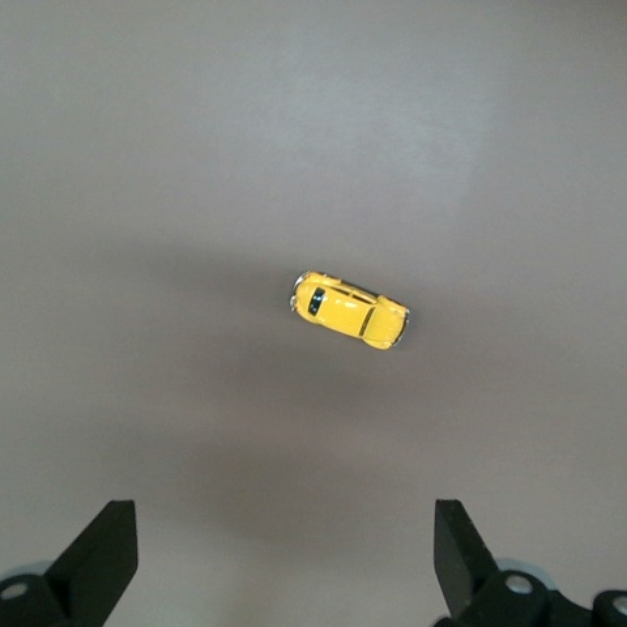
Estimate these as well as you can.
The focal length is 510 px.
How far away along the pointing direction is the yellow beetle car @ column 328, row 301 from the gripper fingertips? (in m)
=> 0.305
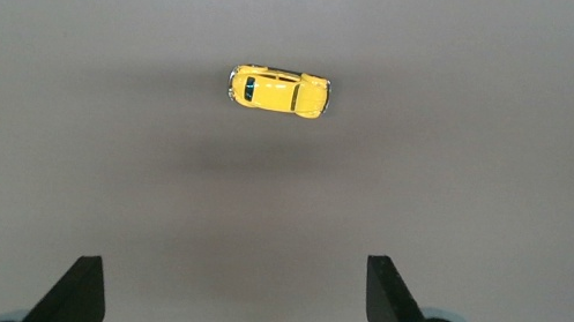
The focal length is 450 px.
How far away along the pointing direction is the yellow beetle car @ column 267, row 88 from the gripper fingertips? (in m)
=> 0.321
